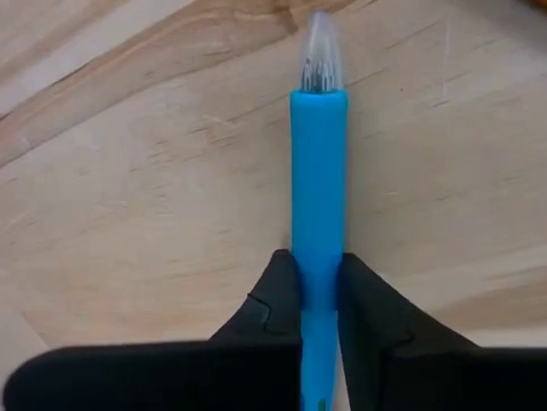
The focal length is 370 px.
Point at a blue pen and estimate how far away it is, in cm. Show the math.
Position in the image: (319, 171)
Endpoints: (292, 211), (344, 211)
Apparent size = 344 - 292 = 52 px
Actual size ~ 1.3 cm
Distance = focal length * actual size / apparent size = 370 * 1.3 / 52 = 9.2 cm
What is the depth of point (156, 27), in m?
0.084
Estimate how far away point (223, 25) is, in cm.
8.1
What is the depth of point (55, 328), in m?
0.145
